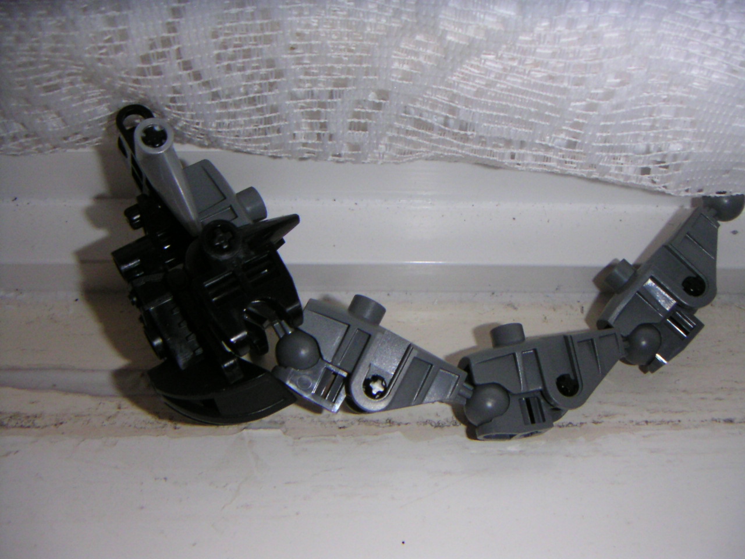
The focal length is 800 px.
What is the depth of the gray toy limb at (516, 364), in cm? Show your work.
Edges: (272, 374), (715, 258)
True size ≈ 11.1 cm
Size in pixels = sqrt((715 - 272)^2 + (374 - 258)^2) = 458 px
Distance from the camera = focal length * true size / size in pixels = 800 * 11.1 / 458 = 19.4 cm
